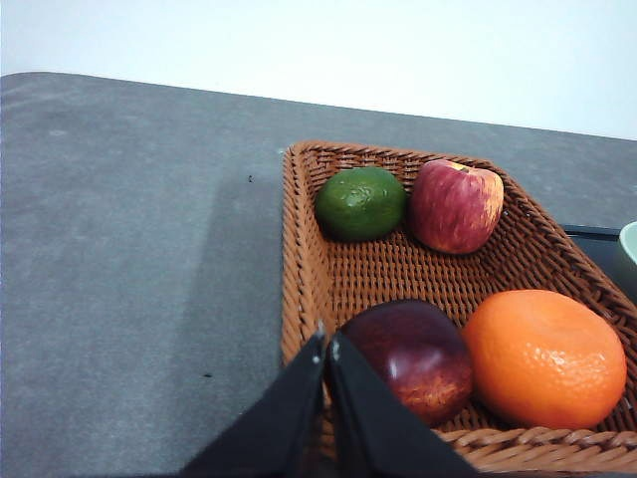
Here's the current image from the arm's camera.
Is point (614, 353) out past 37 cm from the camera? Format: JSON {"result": false}
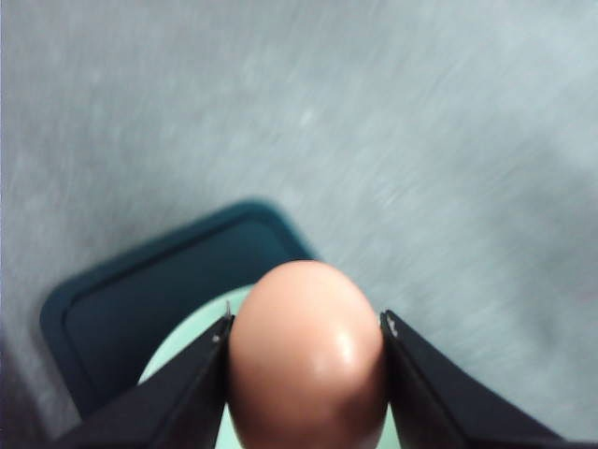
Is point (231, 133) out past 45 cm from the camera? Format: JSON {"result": false}
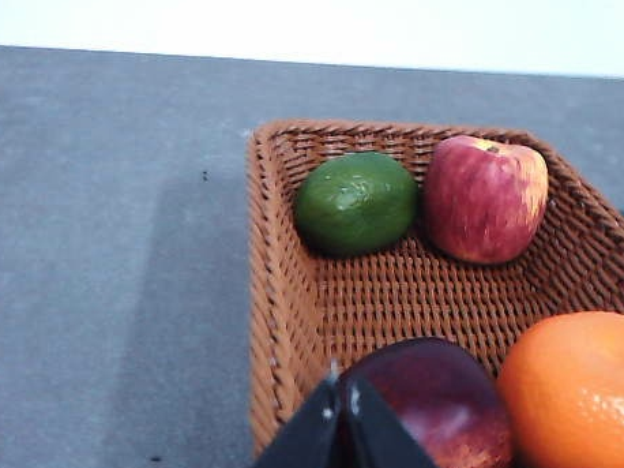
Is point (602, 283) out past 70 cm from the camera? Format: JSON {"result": false}
